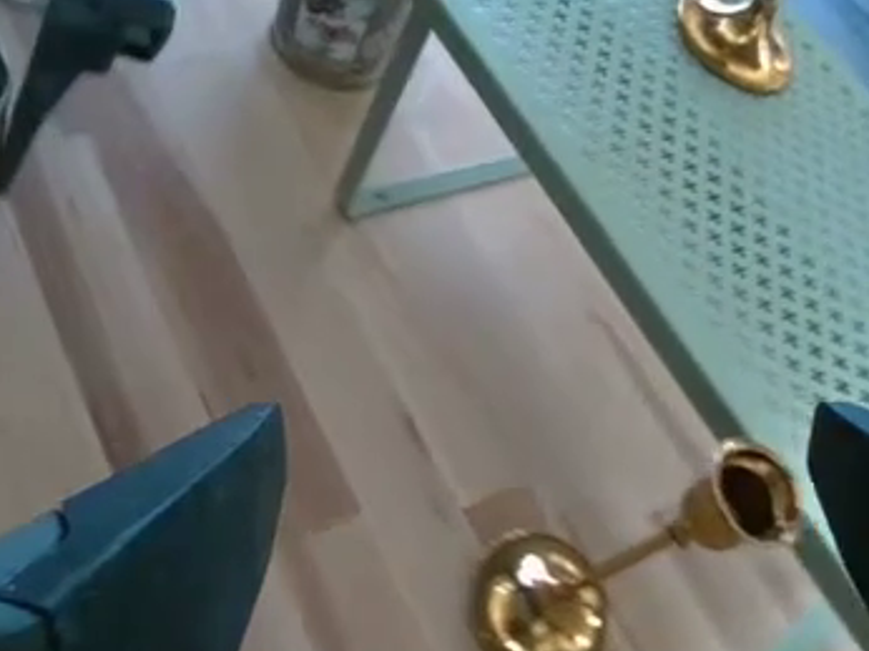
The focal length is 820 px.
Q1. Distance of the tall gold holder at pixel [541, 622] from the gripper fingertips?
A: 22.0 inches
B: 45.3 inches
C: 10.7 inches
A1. C

